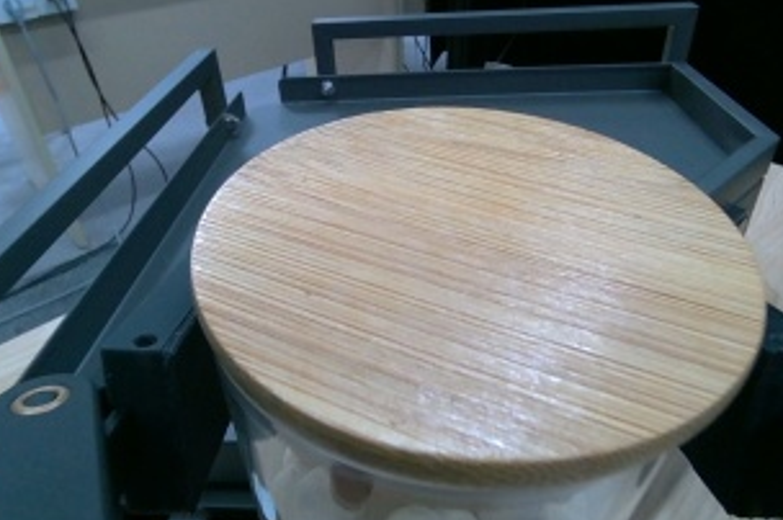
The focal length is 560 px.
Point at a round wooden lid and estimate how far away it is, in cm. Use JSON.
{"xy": [480, 287], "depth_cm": 6.7}
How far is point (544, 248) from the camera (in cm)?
7.2
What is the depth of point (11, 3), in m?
1.25
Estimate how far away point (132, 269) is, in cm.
22.7
